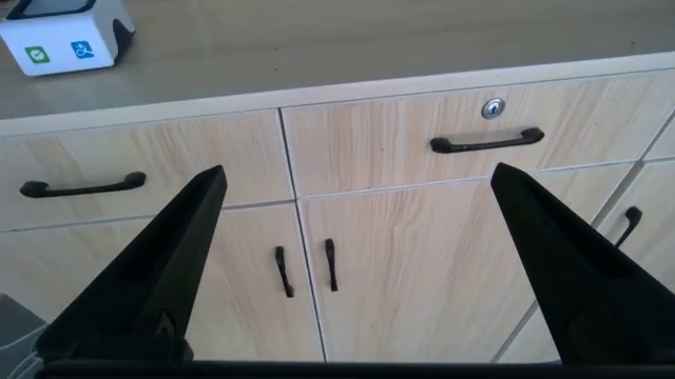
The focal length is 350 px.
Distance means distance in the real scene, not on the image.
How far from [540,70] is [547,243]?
1.082 ft

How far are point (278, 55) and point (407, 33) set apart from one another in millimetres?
159

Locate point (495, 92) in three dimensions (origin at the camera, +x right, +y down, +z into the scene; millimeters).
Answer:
(170, -104, 357)

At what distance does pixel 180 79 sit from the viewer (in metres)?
0.350

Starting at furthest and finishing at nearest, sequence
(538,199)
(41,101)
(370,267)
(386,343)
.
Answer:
(386,343)
(370,267)
(41,101)
(538,199)

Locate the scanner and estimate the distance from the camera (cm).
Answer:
[66, 38], 34.6 cm

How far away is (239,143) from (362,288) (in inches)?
14.10

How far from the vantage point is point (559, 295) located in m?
0.085

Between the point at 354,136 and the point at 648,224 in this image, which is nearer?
the point at 354,136

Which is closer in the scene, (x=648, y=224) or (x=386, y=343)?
(x=648, y=224)

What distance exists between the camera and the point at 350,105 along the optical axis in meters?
0.343

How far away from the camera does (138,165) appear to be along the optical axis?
365mm

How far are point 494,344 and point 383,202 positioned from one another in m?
0.678

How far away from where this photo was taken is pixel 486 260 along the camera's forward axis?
58.5 centimetres

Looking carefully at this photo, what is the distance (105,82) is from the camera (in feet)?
1.150

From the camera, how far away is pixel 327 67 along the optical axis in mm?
357

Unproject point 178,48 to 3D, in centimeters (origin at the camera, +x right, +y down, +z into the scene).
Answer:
(-18.2, -16.7, 39.9)

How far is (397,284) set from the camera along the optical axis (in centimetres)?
60.6
